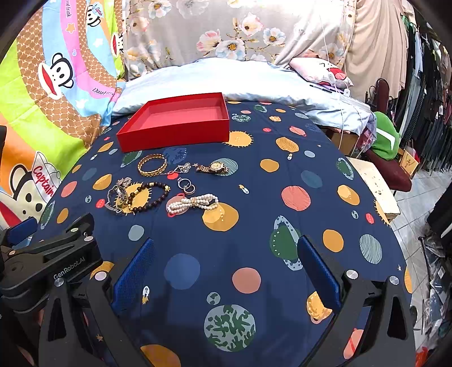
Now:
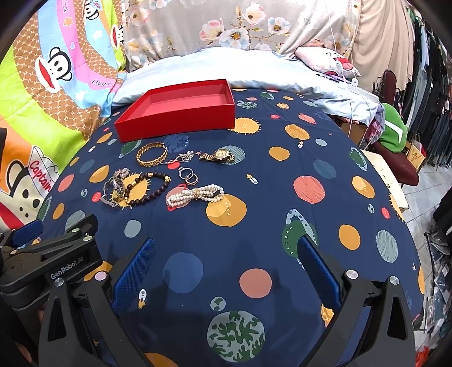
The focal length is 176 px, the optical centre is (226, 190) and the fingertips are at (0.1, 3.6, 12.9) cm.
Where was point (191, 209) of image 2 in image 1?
[189, 216]
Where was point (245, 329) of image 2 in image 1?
[238, 321]
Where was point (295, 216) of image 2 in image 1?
[282, 222]
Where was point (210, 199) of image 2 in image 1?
[206, 207]
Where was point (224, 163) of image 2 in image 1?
[219, 175]
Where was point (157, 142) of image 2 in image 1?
[157, 153]
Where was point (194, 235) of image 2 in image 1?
[192, 238]
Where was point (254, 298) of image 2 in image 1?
[246, 293]
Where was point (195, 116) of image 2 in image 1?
[192, 130]
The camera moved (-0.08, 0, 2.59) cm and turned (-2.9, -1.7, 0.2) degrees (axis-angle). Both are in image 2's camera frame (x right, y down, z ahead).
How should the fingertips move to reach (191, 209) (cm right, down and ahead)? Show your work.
In image 1: (189, 216)
Lens distortion: small
Corrected for the turn = (189, 216) rotated by (2.9, 1.7, -0.2) degrees = (195, 207)
Shift in x = 195 - 191 = 4 px, too small to triangulate
Estimated depth ~ 20.5 cm
Right of the camera ~ -4.2 cm
Down from the camera ~ 2.3 cm
From the fingertips = (right, down, depth) - fingertips = (-4.2, 2.3, 20.5) - (0.1, 3.6, 12.9) = (-4.3, -1.3, 7.6) cm
Would closing now pinch that exact spot? no
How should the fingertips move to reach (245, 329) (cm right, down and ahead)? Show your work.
In image 1: (238, 321)
Lens distortion: too large to triangulate
Estimated depth ~ 11.7 cm
Right of the camera ~ 1.6 cm
Down from the camera ~ 12.2 cm
From the fingertips = (right, down, depth) - fingertips = (1.6, 12.2, 11.7) - (0.1, 3.6, 12.9) = (1.5, 8.6, -1.2) cm
Would closing now pinch that exact spot? no
